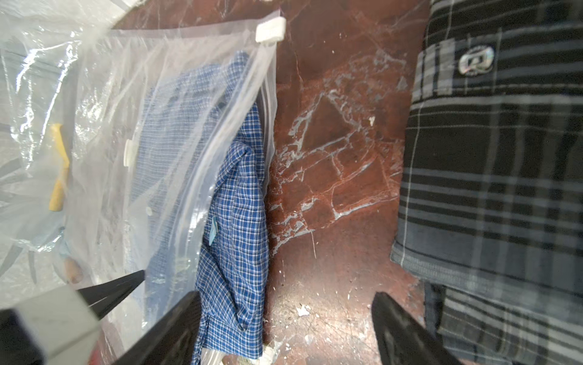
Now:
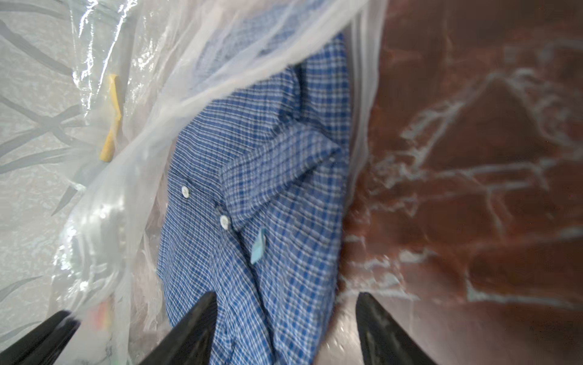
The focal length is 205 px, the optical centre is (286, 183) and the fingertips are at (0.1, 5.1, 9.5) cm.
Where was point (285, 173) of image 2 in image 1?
[221, 172]
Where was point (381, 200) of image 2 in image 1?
[286, 176]
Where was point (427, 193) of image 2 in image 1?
[306, 165]
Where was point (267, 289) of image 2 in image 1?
[225, 262]
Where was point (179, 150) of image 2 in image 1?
[139, 178]
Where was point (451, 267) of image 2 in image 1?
[325, 204]
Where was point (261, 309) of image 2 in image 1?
[222, 279]
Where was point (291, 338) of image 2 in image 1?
[245, 288]
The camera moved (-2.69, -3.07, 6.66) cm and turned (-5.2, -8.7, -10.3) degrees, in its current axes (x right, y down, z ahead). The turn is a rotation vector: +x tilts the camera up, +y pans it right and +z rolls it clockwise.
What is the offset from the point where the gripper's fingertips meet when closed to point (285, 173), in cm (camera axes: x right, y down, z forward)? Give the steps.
In image 1: (221, 172)
Lens distortion: small
Without the rotation = (221, 172) rotated by (5.2, 8.7, 10.3) degrees = (258, 145)
Disparity in y = 145 − 173 = -28 px
Pixels from centre = 145 − 183 = -38 px
Depth = (focal length × move down − pixels from centre × move ahead) / disparity = (205 × (-3.07) − (-38) × 6.66) / (-28) = (-629.35 − (-253.08)) / (-28) = -376.27 / (-28) = 13.4 cm
Right of the camera = (x − centre x) × depth / focal length = (285 − 286) × 13.4 / 205 = -0.1 cm
Down from the camera = (y − centre y) × depth / focal length = (173 − 183) × 13.4 / 205 = -0.7 cm
Offset = (right, down, depth) − fingertips = (-0.1, -0.7, 13.4) − (0.1, 5.1, 9.5) = (-0.2, -5.8, 3.9) cm
Would closing now pinch that exact spot? no
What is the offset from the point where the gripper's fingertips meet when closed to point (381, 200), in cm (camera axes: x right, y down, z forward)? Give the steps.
In image 1: (286, 176)
Lens distortion: small
Without the rotation = (286, 176) rotated by (5.2, 8.7, 10.3) degrees = (320, 160)
Disparity in x = 320 − 381 = -61 px
Pixels from centre = 320 − 286 = 34 px
Depth = (focal length × move right − pixels from centre × move ahead) / disparity = (205 × (-2.69) − 34 × 6.66) / (-61) = (-551.45 − 226.44) / (-61) = -777.89 / (-61) = 12.8 cm
Right of the camera = (x − centre x) × depth / focal length = (381 − 286) × 12.8 / 205 = 5.9 cm
Down from the camera = (y − centre y) × depth / focal length = (200 − 183) × 12.8 / 205 = 1.1 cm
Offset = (right, down, depth) − fingertips = (5.9, 1.1, 12.8) − (0.1, 5.1, 9.5) = (5.8, -4.0, 3.3) cm
Would closing now pinch that exact spot? no
